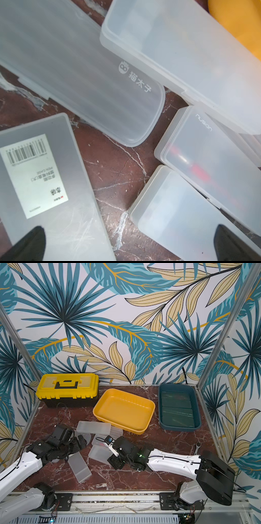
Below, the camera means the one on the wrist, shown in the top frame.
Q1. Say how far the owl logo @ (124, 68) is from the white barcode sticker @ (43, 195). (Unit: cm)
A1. 12.7 cm

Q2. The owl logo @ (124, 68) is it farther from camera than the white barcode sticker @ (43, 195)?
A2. yes

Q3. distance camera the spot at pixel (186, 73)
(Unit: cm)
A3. 16.2 cm

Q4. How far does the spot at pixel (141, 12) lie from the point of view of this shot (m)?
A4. 0.141 m

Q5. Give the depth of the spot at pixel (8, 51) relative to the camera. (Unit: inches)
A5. 5.4 in

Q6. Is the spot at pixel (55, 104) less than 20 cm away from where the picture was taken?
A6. yes

